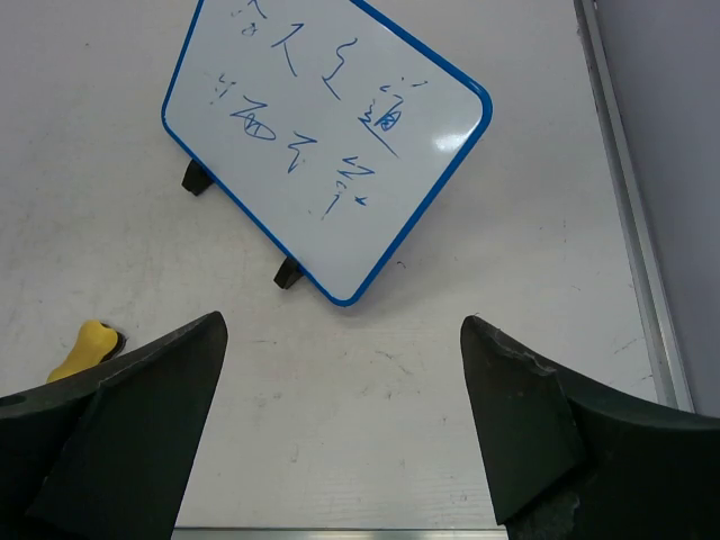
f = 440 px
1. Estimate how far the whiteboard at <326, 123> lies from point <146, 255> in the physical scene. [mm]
235
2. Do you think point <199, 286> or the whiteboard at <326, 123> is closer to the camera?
whiteboard at <326, 123>
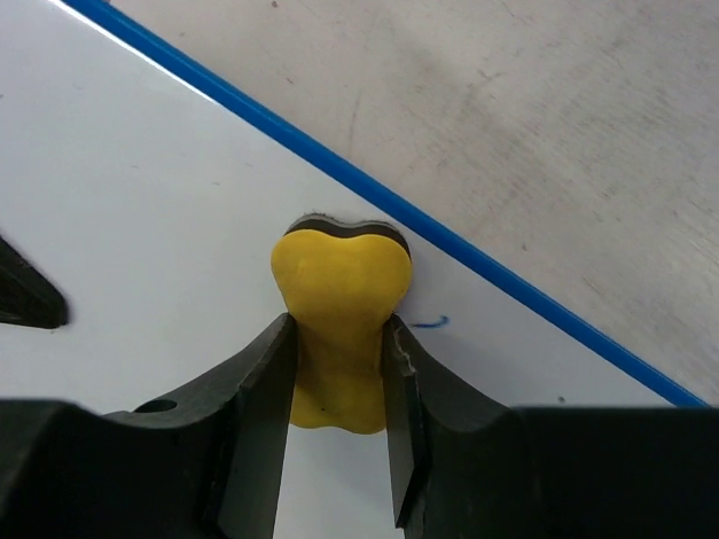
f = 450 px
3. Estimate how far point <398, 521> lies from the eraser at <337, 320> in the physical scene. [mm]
56
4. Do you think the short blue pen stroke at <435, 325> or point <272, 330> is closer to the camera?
point <272, 330>
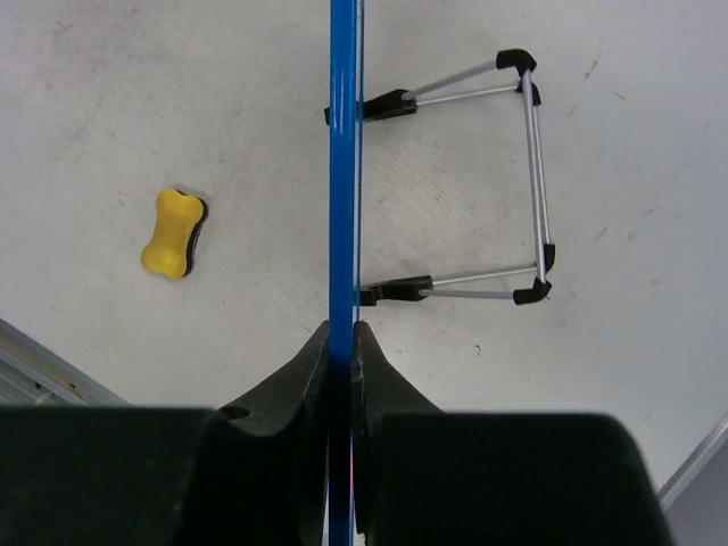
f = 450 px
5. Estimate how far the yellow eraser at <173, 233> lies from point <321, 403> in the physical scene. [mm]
319
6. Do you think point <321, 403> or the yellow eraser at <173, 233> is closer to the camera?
point <321, 403>
